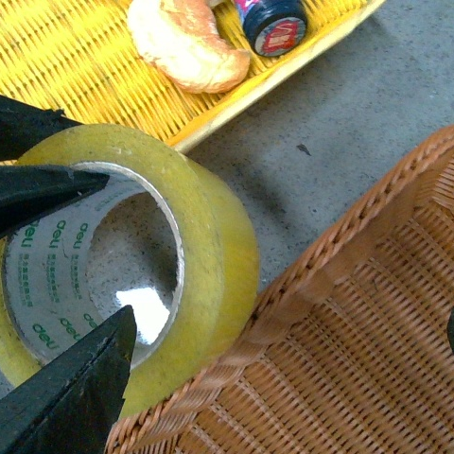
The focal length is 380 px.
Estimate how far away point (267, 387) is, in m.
0.276
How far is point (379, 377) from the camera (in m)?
0.278
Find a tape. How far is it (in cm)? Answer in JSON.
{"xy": [40, 297], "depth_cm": 16.7}
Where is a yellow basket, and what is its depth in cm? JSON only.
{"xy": [50, 54], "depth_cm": 32.7}
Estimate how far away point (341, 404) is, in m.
0.275
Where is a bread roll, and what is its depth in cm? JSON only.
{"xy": [174, 32], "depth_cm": 27.5}
